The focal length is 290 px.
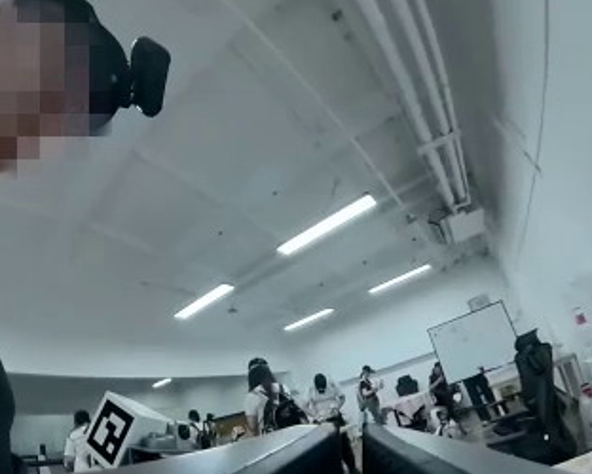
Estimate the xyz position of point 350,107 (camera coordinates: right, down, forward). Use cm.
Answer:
(52.6, -137.0, 289.9)

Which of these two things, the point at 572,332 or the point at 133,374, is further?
the point at 133,374

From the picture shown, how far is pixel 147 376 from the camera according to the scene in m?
4.441

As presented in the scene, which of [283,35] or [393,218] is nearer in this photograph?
[283,35]

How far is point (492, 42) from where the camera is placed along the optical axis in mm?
1382

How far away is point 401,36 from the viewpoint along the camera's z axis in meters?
1.490

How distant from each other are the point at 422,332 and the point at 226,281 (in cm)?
384.4

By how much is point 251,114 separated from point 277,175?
2.811ft

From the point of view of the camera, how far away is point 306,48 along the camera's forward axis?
2398 mm

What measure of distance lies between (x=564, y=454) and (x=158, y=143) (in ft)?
13.442

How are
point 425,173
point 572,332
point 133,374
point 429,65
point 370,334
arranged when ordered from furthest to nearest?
point 370,334 → point 133,374 → point 425,173 → point 572,332 → point 429,65

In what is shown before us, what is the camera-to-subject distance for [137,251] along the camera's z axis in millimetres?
4115

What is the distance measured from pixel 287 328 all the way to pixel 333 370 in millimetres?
1394

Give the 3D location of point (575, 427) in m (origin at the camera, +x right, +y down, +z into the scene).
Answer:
(2.741, 1.828, 1.607)

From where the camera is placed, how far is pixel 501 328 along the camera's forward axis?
126.24 inches

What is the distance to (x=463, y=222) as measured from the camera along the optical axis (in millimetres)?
3522

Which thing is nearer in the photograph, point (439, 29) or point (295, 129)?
point (439, 29)

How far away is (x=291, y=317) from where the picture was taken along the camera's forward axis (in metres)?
6.492

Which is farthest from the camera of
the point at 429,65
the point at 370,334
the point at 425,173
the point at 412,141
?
the point at 370,334

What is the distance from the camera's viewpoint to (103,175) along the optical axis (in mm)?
3041

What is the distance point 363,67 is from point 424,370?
523.4 centimetres

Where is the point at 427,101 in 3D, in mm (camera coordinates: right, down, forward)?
(945, -1054, 1955)

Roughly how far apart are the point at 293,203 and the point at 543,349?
3.300 m
